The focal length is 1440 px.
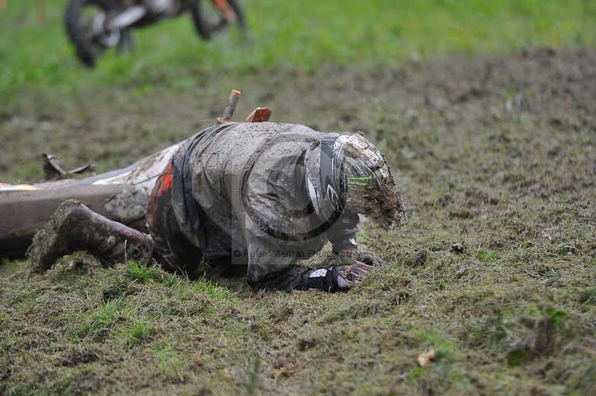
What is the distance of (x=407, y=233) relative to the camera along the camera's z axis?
934 cm

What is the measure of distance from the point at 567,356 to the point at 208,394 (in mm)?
1465

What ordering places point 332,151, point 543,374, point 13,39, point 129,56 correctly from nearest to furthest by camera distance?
point 543,374 < point 332,151 < point 129,56 < point 13,39

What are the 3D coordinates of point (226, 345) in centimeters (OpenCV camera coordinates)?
(-34, 70, 680)

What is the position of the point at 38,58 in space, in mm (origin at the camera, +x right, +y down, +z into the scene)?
(-4830, -2599, 26703)

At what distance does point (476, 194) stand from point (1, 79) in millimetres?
15127

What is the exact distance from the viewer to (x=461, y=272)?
7414 mm

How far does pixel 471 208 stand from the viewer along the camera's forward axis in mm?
10000

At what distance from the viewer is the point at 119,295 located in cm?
809

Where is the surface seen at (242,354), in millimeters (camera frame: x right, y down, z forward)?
(-256, 724, 6625)

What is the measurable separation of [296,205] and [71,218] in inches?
68.3

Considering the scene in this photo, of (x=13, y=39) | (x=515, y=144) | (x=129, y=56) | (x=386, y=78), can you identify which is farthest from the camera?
(x=13, y=39)

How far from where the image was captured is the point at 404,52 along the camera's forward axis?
20937 mm

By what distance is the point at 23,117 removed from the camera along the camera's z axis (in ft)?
62.8

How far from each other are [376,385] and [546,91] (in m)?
10.1

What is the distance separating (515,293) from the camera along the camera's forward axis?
644cm

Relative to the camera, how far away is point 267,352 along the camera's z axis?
668cm

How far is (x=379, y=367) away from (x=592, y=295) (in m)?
1.02

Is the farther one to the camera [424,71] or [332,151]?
[424,71]

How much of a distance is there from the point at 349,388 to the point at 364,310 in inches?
47.0

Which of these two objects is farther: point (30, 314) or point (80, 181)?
point (80, 181)

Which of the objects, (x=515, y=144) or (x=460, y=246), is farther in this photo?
(x=515, y=144)

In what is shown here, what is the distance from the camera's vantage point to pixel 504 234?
28.2 feet
